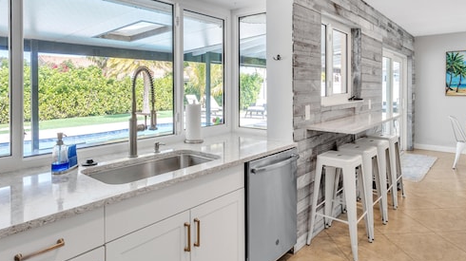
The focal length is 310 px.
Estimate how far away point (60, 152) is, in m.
1.573
